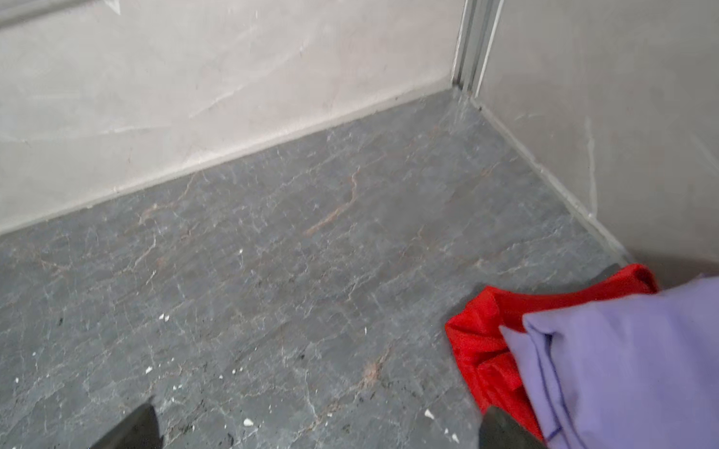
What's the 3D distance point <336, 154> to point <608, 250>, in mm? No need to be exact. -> 325 millimetres
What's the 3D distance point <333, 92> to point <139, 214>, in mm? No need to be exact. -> 325 millimetres
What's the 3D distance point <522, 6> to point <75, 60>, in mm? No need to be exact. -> 540 millimetres
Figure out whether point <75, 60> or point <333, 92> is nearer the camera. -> Point <75, 60>
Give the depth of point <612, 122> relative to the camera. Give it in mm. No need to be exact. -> 393 millimetres
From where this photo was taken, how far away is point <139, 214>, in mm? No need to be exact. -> 416 millimetres
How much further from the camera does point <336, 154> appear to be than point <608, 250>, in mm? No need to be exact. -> 95 millimetres
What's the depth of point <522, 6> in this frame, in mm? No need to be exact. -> 443 millimetres
